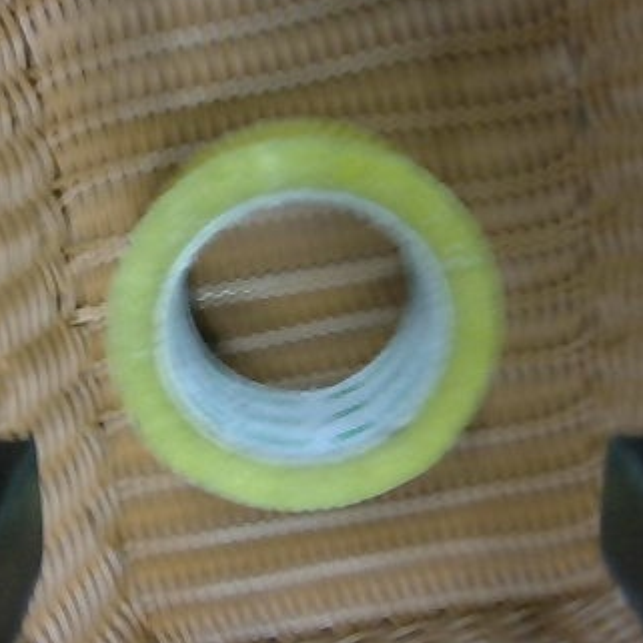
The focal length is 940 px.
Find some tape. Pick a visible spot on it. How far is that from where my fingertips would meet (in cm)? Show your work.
Where the fingertips would meet: pixel (320, 454), depth: about 15.9 cm
Tape: pixel (273, 449), depth: about 27.5 cm
Forward = object depth - fingertip depth = 27.5 - 15.9 = 11.6 cm
Right of the fingertips: about -0.5 cm
Down from the fingertips: about 2.7 cm
Distance = sqrt(forward^2 + right^2 + down^2) = sqrt(11.6^2 + (-0.5)^2 + 2.7^2) = 11.9 cm
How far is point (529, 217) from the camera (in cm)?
29.3
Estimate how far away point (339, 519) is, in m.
0.323
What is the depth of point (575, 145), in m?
0.286
